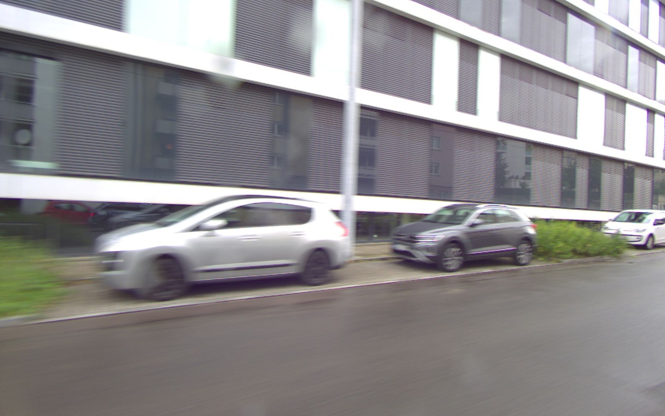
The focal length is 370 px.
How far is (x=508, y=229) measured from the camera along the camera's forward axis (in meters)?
9.62

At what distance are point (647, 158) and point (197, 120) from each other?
28180 mm

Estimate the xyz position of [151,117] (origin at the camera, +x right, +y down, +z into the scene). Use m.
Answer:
(-4.86, -2.32, 10.02)

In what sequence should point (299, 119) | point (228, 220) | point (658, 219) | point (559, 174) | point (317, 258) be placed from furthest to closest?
point (559, 174) → point (658, 219) → point (299, 119) → point (317, 258) → point (228, 220)

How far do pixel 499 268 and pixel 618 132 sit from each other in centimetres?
2061

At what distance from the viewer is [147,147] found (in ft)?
32.7

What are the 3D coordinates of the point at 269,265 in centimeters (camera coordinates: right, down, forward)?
(-110, 97, 655)

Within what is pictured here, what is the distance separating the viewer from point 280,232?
6.63 metres

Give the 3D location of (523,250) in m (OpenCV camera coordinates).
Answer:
(5.16, 1.10, 10.05)

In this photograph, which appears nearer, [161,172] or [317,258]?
[317,258]

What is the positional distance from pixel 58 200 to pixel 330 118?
8020 millimetres

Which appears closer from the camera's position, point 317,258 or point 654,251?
point 317,258

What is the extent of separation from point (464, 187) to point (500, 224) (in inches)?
272

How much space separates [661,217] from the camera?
1516cm

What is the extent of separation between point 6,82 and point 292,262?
7890 millimetres

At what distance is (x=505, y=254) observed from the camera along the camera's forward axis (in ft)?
36.4

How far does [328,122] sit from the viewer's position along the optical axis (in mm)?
12705

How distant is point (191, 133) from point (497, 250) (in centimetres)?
885

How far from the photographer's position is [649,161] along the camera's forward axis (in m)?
24.4

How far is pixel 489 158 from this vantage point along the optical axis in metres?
16.9

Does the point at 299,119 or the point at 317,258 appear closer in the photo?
the point at 317,258

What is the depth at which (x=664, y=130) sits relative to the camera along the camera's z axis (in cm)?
2628

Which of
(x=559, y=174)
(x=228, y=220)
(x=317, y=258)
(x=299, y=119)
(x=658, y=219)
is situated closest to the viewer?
(x=228, y=220)
